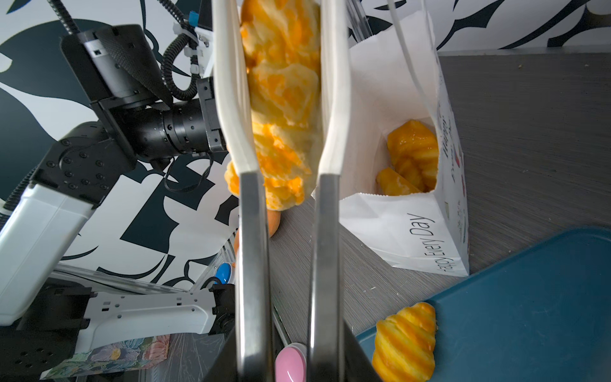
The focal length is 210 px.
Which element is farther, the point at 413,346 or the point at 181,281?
the point at 181,281

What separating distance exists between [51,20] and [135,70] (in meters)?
0.393

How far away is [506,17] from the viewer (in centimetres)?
40.6

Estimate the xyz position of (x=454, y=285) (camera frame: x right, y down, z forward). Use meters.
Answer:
(0.242, 0.127, 0.315)

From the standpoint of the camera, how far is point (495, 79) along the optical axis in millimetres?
419

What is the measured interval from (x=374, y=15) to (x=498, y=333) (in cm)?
72.3

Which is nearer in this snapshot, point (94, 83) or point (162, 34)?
point (94, 83)

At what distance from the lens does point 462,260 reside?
0.862ft

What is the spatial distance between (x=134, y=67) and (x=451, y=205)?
328 mm

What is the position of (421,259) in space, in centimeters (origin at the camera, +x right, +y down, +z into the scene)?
(17.2, 8.2, 28.2)

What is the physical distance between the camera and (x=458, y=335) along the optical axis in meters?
0.295

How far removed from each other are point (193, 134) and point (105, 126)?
0.281 feet

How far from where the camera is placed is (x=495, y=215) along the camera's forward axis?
329 millimetres

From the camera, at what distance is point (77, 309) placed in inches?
12.43

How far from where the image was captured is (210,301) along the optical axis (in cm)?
42.0

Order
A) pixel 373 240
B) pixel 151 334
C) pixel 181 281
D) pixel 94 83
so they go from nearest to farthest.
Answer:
pixel 94 83
pixel 373 240
pixel 151 334
pixel 181 281

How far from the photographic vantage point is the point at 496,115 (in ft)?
1.276
